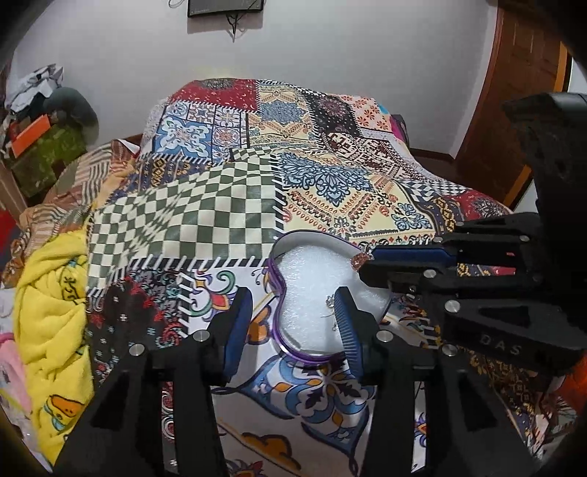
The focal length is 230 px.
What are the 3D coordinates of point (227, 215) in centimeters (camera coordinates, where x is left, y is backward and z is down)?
(6.2, -20.0, -1.9)

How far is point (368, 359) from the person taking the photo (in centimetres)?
7.0

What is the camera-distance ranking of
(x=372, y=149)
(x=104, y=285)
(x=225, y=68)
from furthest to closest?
(x=225, y=68) > (x=372, y=149) > (x=104, y=285)

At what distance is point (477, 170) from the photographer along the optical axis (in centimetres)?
146.5

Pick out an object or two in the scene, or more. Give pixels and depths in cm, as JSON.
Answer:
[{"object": "patchwork bedspread", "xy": [205, 208], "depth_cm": 19.0}, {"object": "heart-shaped box", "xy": [274, 279], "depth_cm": 15.8}]

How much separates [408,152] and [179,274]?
0.728m

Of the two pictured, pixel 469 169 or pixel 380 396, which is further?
pixel 469 169

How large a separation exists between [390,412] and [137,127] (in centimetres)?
164.2

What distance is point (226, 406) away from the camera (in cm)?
11.2

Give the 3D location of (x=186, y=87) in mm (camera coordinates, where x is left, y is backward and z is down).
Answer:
(300, -474, -413)

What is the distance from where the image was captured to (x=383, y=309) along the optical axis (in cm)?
14.5

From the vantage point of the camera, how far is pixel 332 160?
1.138ft

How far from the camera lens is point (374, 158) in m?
0.517

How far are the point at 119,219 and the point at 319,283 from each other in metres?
0.250

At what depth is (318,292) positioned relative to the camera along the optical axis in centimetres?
16.1

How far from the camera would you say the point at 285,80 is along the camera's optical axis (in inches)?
44.64

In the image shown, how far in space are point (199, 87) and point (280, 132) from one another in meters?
0.278

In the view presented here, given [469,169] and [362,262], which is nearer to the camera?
[362,262]
